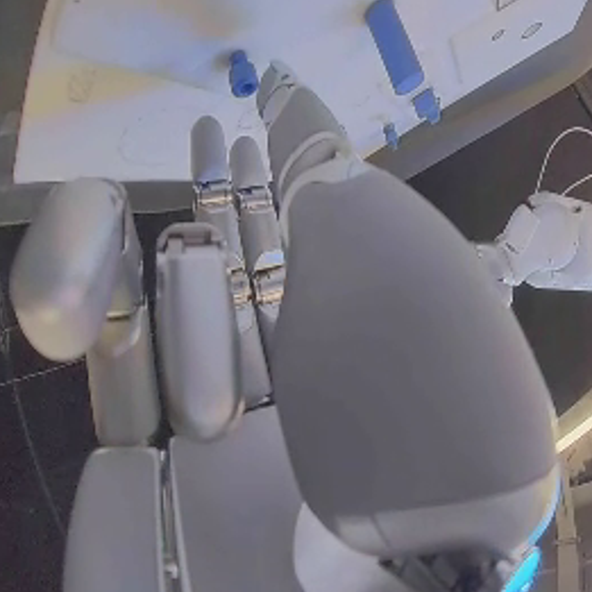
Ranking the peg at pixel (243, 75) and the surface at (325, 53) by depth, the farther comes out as the surface at (325, 53).
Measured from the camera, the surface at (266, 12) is 5 in away.
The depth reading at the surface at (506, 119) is 21 in.
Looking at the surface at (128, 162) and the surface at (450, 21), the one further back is the surface at (128, 162).
